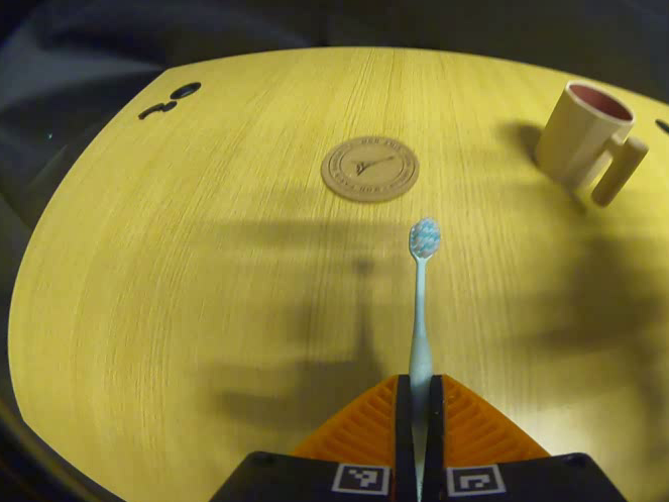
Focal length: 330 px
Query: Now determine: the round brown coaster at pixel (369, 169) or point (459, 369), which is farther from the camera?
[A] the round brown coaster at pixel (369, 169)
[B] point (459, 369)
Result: [A]
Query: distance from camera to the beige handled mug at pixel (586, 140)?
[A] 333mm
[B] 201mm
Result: [B]
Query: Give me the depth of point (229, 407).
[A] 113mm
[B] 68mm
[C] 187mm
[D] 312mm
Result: [C]
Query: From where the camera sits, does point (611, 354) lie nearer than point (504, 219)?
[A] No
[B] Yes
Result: [B]
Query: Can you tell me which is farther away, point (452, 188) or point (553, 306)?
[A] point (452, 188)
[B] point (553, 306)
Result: [A]
